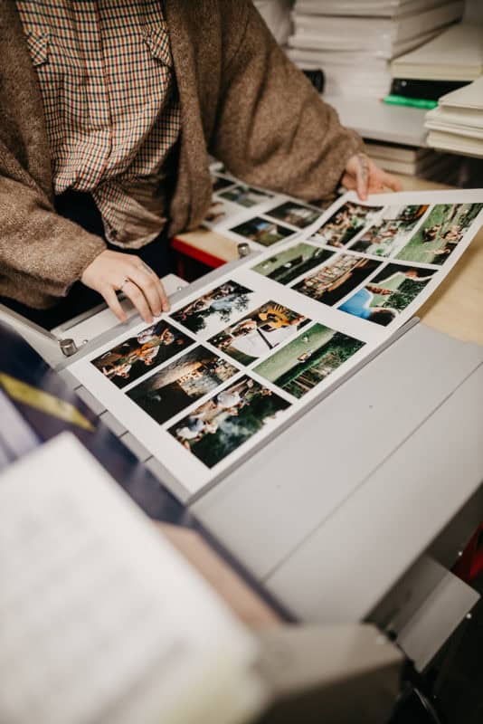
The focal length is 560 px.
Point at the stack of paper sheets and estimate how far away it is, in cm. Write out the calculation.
Location: (414, 161)
Opposite edges: (366, 148), (458, 172)
Apparent size = √((458 - 366)² + (172 - 148)²) = 95 px
Physical size ≈ 20.0 cm
Depth = focal length × physical size / apparent size = 560 × 20.0 / 95 = 117.9 cm
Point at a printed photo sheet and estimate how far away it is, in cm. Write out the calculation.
Location: (256, 214)
Opposite edges: (212, 204), (310, 224)
Apparent size = √((310 - 212)² + (224 - 204)²) = 100 px
Physical size ≈ 20.0 cm
Depth = focal length × physical size / apparent size = 560 × 20.0 / 100 = 112.0 cm
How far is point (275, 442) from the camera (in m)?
0.66
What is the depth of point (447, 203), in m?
0.92
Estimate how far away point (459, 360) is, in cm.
72.0
